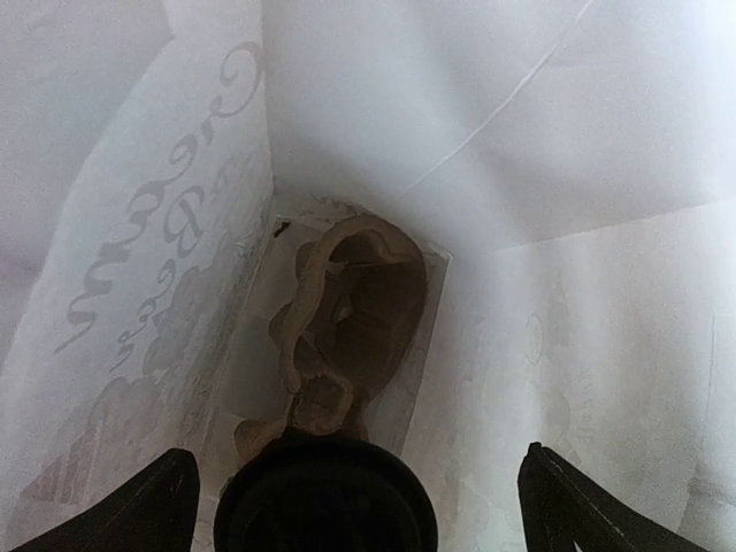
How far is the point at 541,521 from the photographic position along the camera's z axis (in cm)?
7.9

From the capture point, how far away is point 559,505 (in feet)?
0.235

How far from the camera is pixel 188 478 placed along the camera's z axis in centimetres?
8.9

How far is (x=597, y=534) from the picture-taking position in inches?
2.18

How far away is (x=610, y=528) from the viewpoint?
0.172ft

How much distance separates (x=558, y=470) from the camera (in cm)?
7.6
